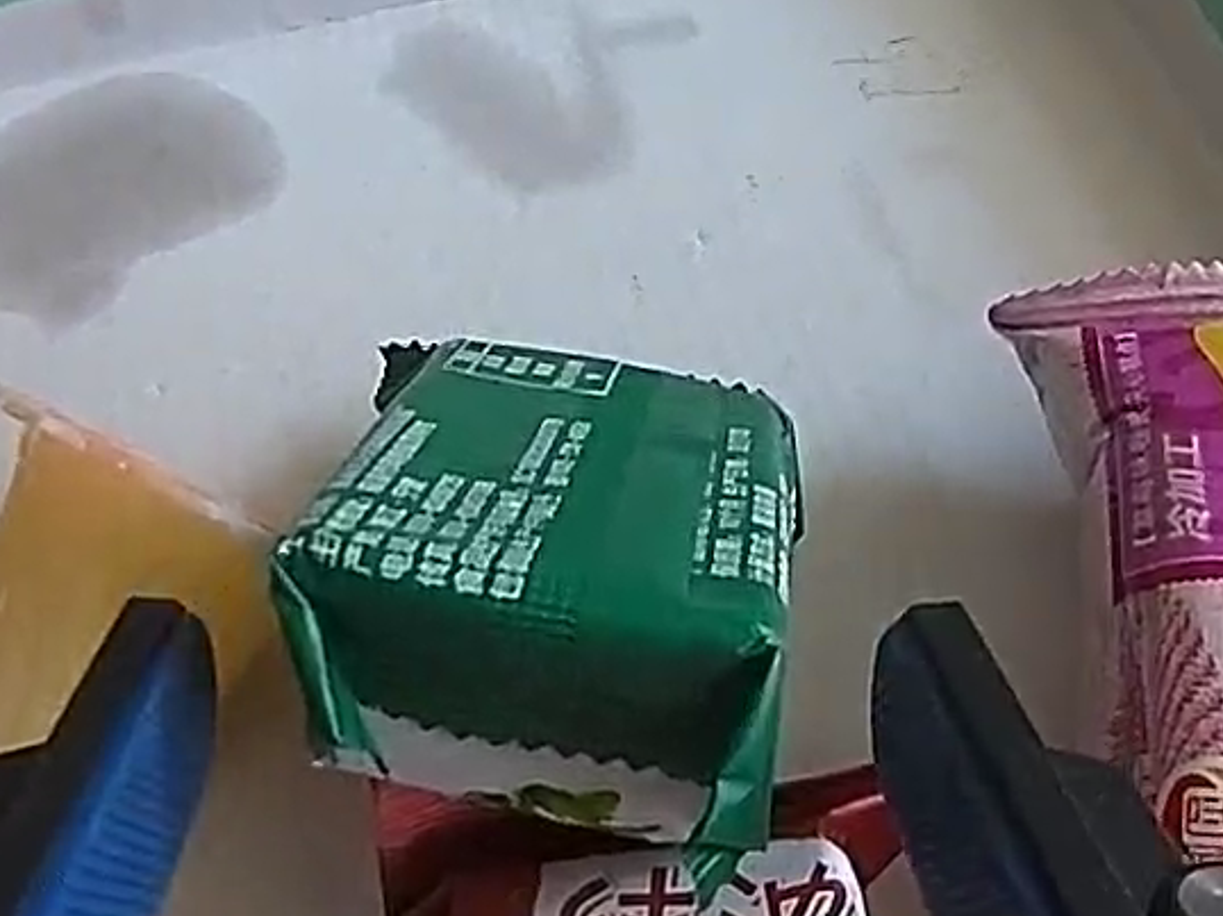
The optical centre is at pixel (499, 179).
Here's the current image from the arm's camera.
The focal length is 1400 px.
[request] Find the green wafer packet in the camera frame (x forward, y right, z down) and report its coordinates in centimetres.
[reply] 10.8, 0.0, 2.5
